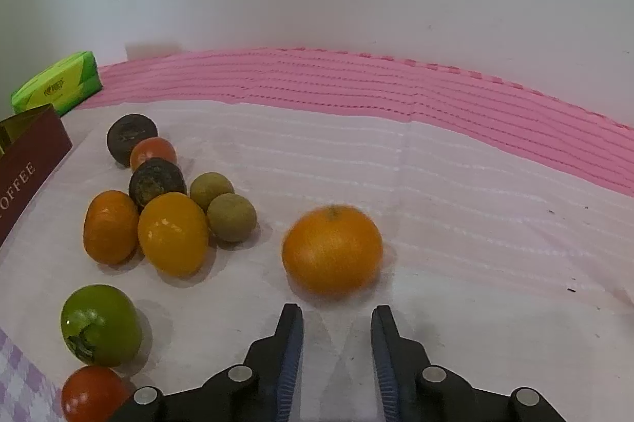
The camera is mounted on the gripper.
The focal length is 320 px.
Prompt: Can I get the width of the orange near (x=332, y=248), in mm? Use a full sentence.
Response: Edge to edge, the orange near (x=332, y=248) spans 39 millimeters.

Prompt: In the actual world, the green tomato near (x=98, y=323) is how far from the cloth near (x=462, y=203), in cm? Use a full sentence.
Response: A straight line from the green tomato near (x=98, y=323) to the cloth near (x=462, y=203) would be 19.0 centimeters long.

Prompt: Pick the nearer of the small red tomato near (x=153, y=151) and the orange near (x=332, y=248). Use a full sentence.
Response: Out of the small red tomato near (x=153, y=151) and the orange near (x=332, y=248), closest to the camera is the orange.

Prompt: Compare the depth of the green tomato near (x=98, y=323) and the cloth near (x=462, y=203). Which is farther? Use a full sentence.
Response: Looking at the green tomato near (x=98, y=323) and the cloth near (x=462, y=203), the one further back is the cloth.

